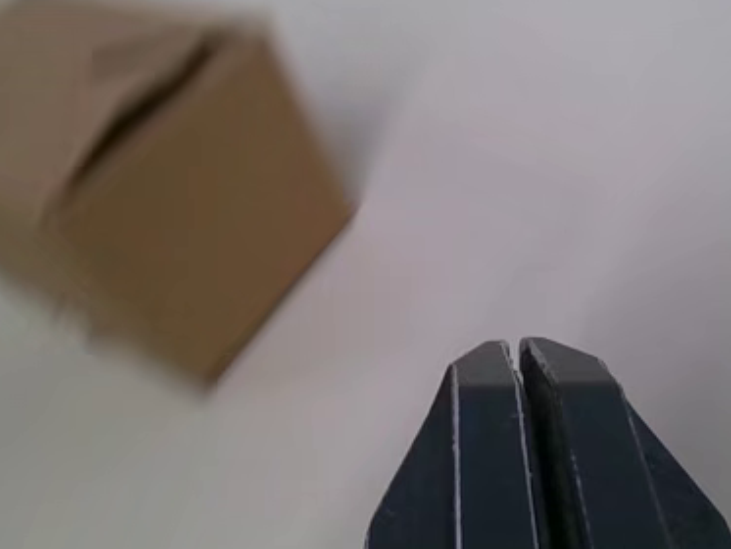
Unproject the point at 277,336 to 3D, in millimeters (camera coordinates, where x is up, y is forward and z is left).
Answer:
(-18, 222, 24)

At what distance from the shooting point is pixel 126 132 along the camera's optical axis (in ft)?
0.582

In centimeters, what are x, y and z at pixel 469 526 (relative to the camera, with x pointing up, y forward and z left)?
(-2.0, 6.0, -0.8)

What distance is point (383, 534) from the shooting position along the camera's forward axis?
64 millimetres

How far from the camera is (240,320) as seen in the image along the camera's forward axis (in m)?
0.218

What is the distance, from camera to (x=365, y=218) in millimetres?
237

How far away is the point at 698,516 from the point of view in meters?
0.061

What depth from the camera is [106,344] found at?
23.7 centimetres

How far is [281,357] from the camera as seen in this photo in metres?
0.218

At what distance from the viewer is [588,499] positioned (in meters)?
0.061

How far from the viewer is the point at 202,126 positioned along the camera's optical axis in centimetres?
18.6

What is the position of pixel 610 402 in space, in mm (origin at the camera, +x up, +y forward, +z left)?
(-12, 71, -24)
